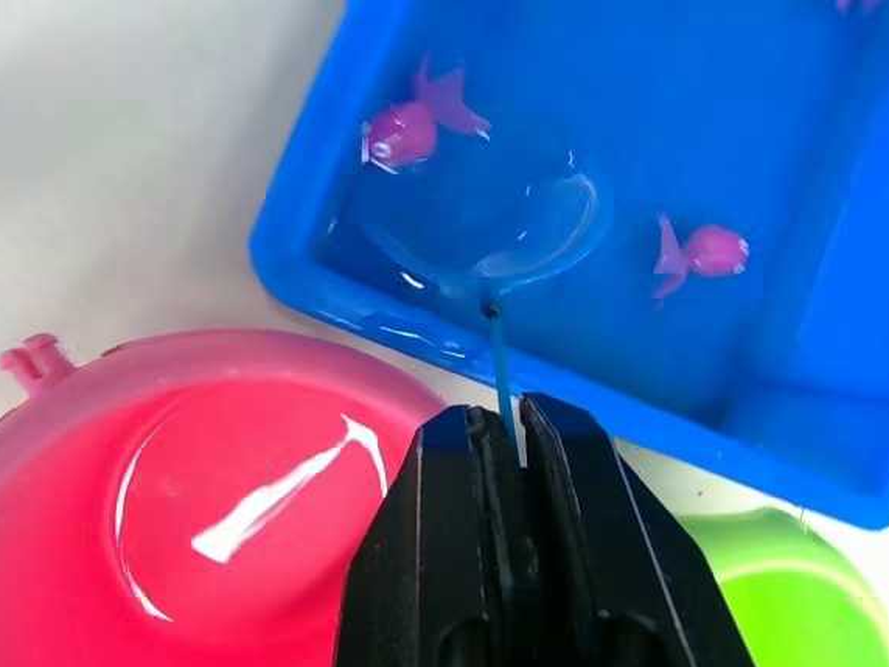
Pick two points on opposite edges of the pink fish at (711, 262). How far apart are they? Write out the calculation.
Actual size: about 3.2 cm
Opposite edges: (659, 256), (742, 266)
Size in the image = sqrt((742 - 659)^2 + (266 - 256)^2) = 84 px
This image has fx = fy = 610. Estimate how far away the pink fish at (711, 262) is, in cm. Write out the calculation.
Distance = focal length * actual size / size in the image = 610 * 3.2 / 84 = 23.2 cm
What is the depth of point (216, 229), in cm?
18.1
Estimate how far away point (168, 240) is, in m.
0.179
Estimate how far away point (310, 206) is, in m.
0.141
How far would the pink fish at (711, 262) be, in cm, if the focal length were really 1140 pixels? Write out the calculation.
Distance = focal length * actual size / size in the image = 1140 * 3.2 / 84 = 43.4 cm
